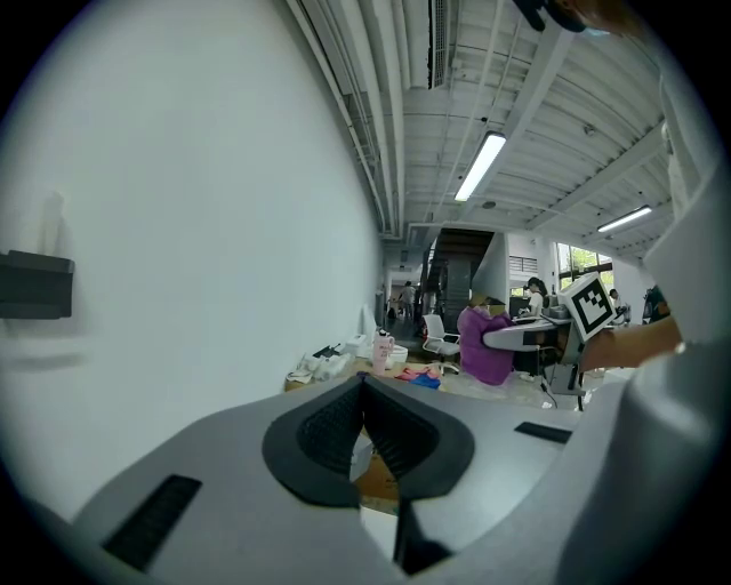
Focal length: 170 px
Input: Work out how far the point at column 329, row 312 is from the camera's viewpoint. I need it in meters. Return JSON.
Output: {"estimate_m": 1.190}
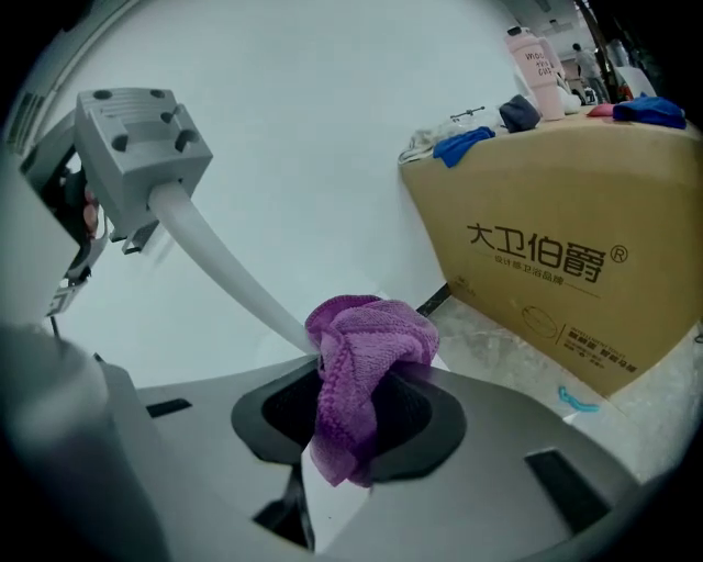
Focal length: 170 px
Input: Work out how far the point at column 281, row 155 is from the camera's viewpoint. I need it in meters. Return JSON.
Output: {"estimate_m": 0.380}
